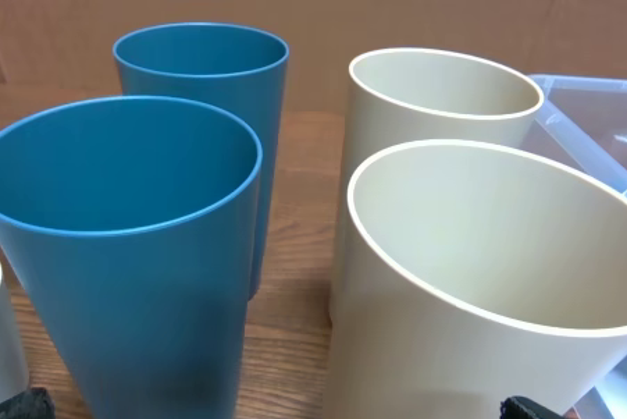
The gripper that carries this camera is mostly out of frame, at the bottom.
To be in line with the dark blue cup near (116,180), the fingertips should slide 2.7 inches left.
Ignoring sideways offset, the dark blue cup near (116,180) is ahead of the fingertips along the approach axis by 4.4 inches.
